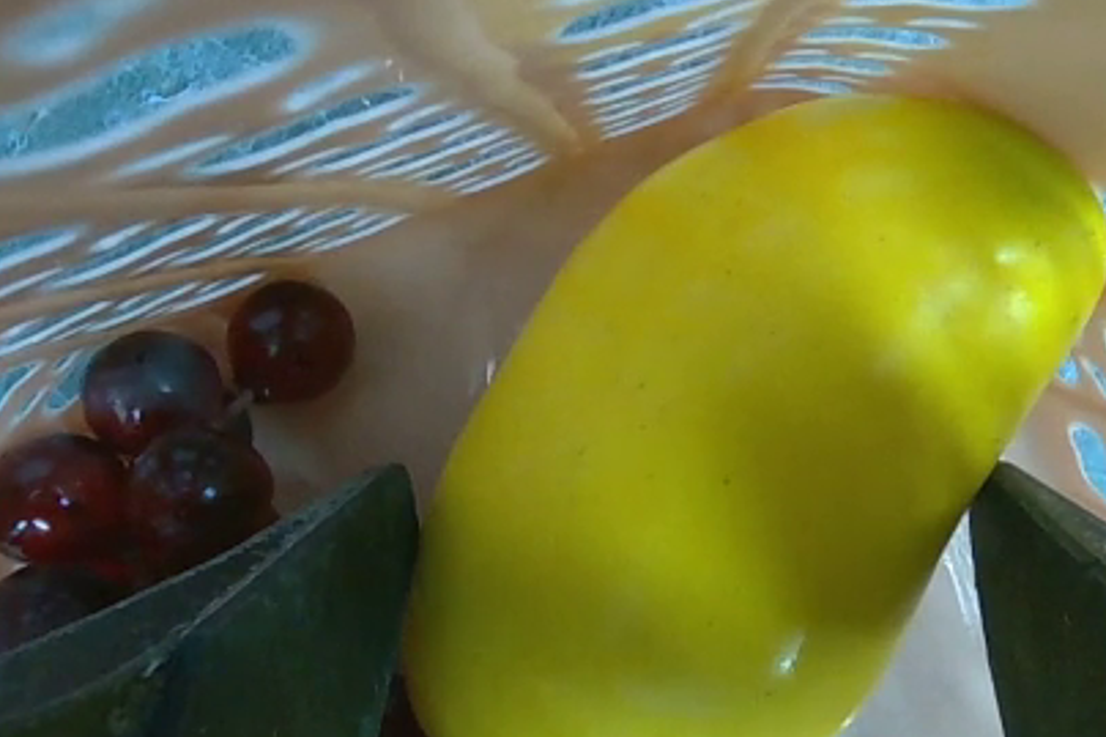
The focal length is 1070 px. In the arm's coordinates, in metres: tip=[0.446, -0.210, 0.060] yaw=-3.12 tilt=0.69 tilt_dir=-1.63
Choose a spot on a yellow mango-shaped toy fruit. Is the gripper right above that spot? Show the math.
Yellow mango-shaped toy fruit: pixel (721, 461)
Spot straight below the gripper: (686, 481)
Error right in the picture ≈ 0.002 m
Error up in the picture ≈ 0.013 m
Picture right, in the arm's axes = (cos(yaw), sin(yaw)) = (cos(-3.12), sin(-3.12)) = (-1.000, -0.022)
Picture up, in the arm's axes = (-sin(yaw), cos(yaw)) = (0.022, -1.000)
Move = error right · picture right + error up · picture up = 0.002 · (-1.000, -0.022) + 0.013 · (0.022, -1.000) = (-0.002, -0.013) m
New position = tip + move = (0.446, -0.210) + (-0.002, -0.013) = (0.444, -0.223) m
Distance to move = √((-0.002)² + (-0.013)²) = 0.013 m
Lined up (within 0.02 m)? 0.013 < 0.02, so yes
